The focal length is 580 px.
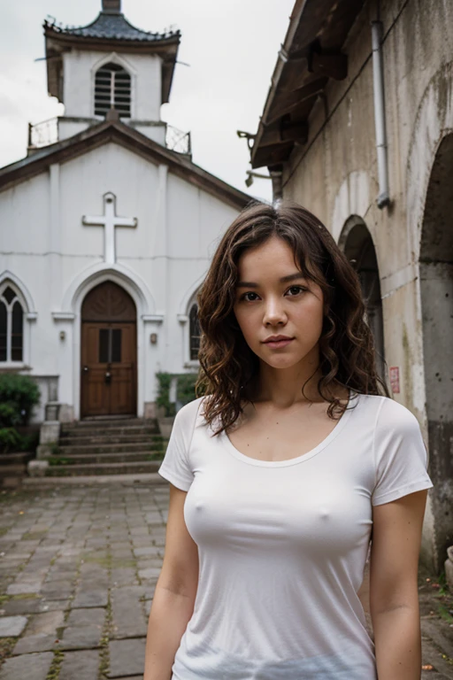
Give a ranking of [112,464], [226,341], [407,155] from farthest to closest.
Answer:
[112,464] > [407,155] > [226,341]

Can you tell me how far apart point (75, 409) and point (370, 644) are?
42.5 feet

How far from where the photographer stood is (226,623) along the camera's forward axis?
1.32 m

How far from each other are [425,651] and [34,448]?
34.8 ft

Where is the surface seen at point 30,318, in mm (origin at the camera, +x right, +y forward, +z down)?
(-4513, 13414, -499)

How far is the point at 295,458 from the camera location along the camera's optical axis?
4.44ft

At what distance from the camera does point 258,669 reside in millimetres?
1243

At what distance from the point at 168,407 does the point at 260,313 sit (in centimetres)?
1230

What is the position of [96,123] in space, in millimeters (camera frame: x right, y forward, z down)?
(-3499, 15727, -5840)

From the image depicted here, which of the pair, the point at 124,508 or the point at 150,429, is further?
the point at 150,429

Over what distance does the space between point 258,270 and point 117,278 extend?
43.2 ft

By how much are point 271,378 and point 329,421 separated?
0.24 meters

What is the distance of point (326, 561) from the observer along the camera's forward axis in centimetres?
126

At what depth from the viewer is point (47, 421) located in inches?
502

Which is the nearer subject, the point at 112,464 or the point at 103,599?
the point at 103,599

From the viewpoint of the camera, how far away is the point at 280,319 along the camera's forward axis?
1.41 metres

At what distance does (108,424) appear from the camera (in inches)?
519

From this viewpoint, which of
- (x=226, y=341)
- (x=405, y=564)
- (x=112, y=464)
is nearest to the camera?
(x=405, y=564)

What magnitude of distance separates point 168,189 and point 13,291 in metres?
4.55

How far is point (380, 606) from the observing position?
1.29 metres

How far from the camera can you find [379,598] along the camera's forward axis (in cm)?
129

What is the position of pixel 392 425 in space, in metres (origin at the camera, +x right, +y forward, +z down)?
(0.37, 1.32, 0.19)

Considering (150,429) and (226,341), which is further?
(150,429)
